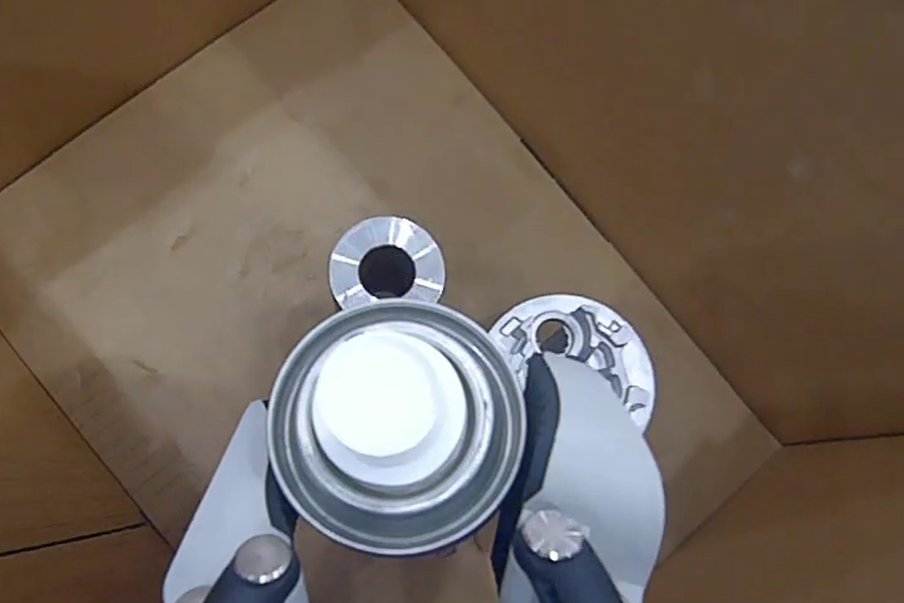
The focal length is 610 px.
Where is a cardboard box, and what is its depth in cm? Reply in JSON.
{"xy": [38, 44], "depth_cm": 18.6}
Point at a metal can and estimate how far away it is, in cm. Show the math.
Position in the image: (396, 426)
Edges: (268, 428), (525, 428)
Apparent span = 525 - 268 = 257 px
Physical span ≈ 4.1 cm
Distance from the camera = focal length * physical span / apparent span = 610 * 4.1 / 257 = 9.7 cm
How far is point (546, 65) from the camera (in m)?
0.21
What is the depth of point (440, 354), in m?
0.09
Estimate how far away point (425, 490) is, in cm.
9.3
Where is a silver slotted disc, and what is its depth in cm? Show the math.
Position in the image: (579, 329)
Edges: (500, 317), (654, 378)
Apparent span = sqrt((654 - 500)^2 + (378 - 317)^2) = 166 px
Physical span ≈ 6.6 cm
Distance from the camera = focal length * physical span / apparent span = 610 * 6.6 / 166 = 24.3 cm
